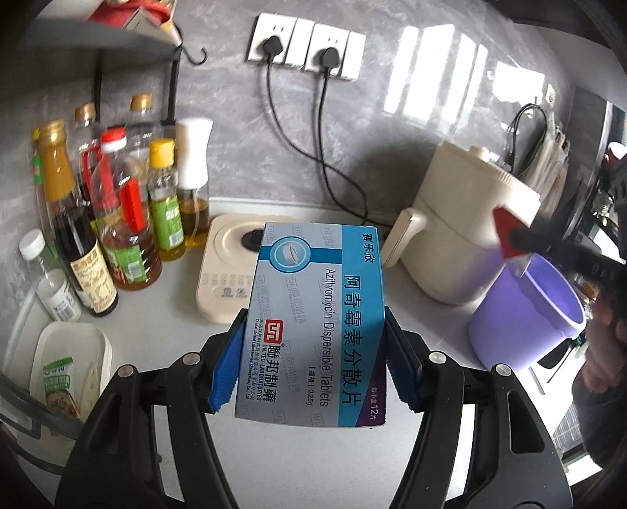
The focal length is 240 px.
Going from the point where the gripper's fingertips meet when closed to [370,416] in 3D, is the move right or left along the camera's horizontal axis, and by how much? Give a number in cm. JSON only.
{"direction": "right", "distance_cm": 2.4}

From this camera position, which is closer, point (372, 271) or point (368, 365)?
point (368, 365)

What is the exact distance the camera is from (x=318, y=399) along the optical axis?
0.086 meters

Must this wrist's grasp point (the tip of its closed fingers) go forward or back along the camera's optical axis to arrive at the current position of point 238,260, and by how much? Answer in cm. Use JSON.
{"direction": "forward", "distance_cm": 20.7}

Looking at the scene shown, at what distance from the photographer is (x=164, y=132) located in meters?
0.284

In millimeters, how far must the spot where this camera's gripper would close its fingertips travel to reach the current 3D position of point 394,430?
206

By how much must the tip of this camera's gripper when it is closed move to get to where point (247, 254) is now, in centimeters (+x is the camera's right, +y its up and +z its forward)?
(-9.7, 3.0, 22.1)

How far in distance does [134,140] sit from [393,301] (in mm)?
463

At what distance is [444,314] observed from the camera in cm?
36.9

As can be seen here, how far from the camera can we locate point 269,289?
0.370 ft

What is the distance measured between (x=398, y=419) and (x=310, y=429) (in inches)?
4.07

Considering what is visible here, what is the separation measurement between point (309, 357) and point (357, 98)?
40.6cm

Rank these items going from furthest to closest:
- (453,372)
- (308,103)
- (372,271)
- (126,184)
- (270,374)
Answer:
1. (308,103)
2. (126,184)
3. (372,271)
4. (270,374)
5. (453,372)

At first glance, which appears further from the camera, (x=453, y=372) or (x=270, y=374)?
(x=270, y=374)

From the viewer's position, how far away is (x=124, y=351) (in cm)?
20.4

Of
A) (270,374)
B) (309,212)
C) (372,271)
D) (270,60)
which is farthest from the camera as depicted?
(309,212)

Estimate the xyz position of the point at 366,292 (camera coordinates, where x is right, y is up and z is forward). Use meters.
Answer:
(0.026, -0.020, 0.113)

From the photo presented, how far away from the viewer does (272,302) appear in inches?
4.28

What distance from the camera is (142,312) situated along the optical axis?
25.4cm

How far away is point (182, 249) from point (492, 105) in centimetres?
72.5

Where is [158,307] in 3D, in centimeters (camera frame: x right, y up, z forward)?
(-20.6, -7.5, 26.9)

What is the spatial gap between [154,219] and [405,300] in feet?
1.366

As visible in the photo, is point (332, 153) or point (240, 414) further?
point (332, 153)

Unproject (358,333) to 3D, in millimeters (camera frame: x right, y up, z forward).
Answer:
(20, -37, 102)

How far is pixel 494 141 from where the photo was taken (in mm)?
434

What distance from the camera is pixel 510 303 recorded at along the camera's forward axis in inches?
9.61

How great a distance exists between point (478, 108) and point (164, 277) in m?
0.702
